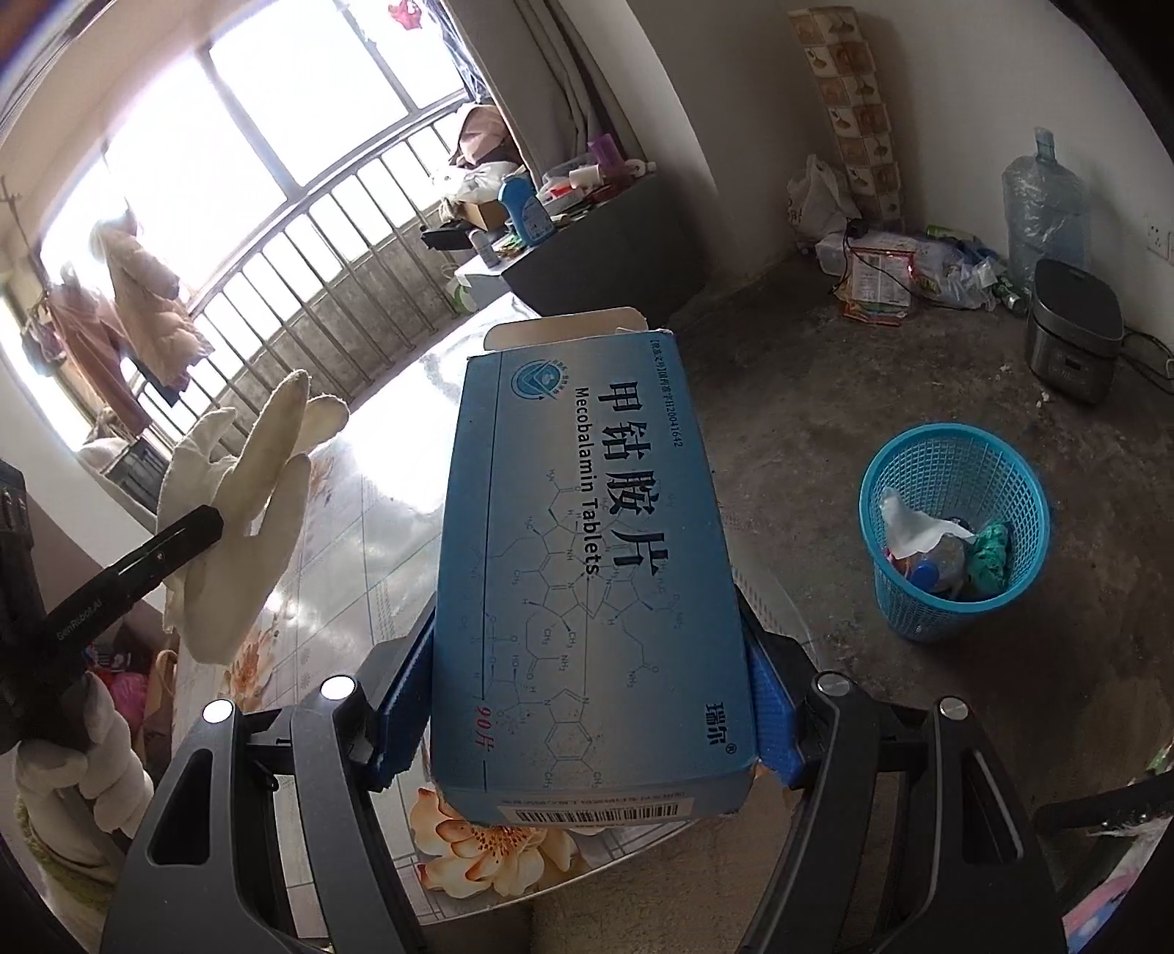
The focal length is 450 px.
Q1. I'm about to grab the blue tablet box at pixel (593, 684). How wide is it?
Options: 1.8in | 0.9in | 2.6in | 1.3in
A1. 2.6in

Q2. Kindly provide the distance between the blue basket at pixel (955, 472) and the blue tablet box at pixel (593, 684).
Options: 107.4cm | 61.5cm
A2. 61.5cm

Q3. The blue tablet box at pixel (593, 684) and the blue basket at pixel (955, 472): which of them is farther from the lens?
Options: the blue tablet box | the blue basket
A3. the blue basket

